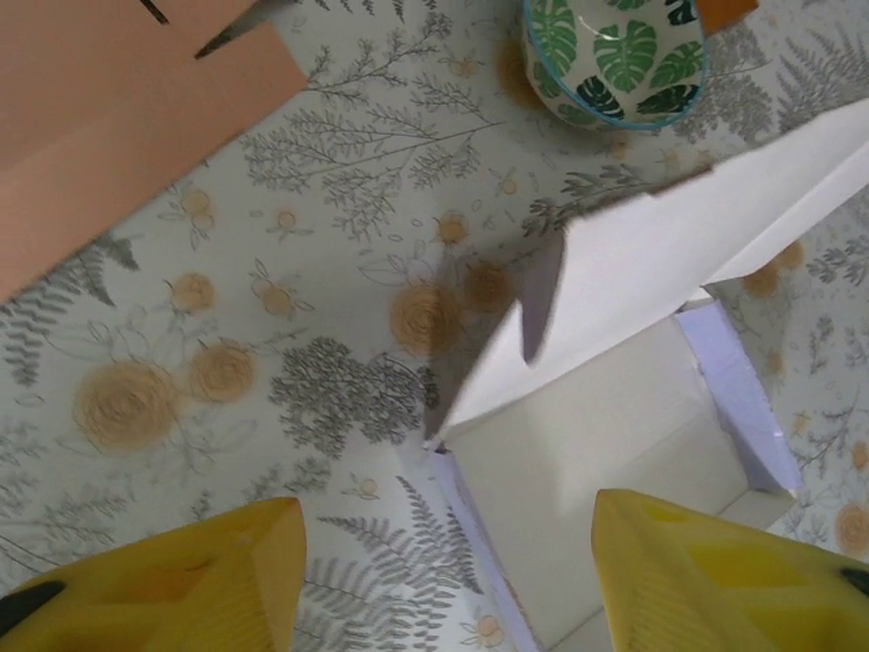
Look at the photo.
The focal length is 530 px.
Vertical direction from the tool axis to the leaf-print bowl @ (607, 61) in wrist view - up
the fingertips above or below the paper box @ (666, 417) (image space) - below
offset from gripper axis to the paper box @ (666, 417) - right 14.3 cm / down 12.8 cm
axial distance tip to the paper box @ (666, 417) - 20.9 cm
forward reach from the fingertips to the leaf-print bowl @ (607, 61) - 31.5 cm
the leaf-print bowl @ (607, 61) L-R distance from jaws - right 10.7 cm
